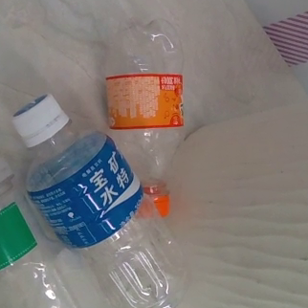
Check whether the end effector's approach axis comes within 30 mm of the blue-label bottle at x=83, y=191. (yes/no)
no
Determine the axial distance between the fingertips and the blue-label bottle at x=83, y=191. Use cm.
Still 10.2 cm.
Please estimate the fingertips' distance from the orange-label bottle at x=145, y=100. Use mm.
It measures 194 mm.
